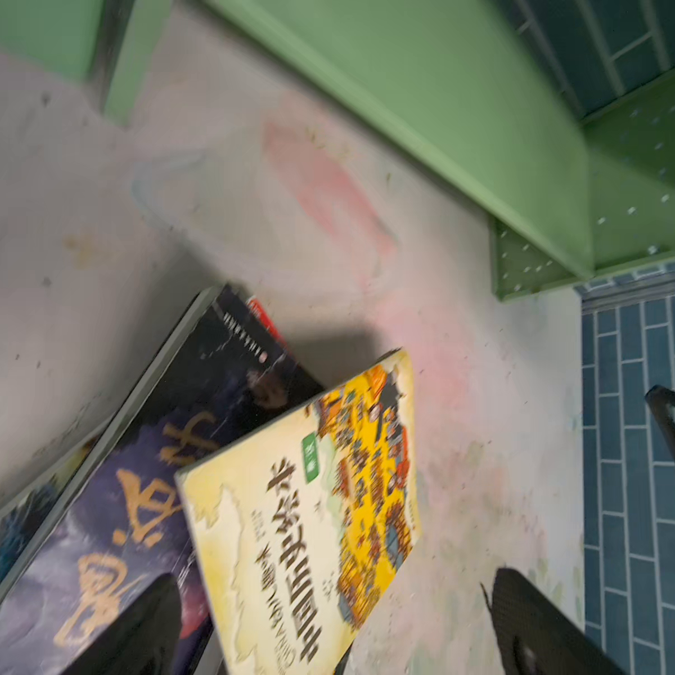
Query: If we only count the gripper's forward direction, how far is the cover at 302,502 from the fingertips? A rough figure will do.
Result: 115 millimeters
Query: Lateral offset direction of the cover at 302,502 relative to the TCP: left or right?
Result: left
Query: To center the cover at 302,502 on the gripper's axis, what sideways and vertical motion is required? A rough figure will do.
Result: left 22 millimeters, down 96 millimeters
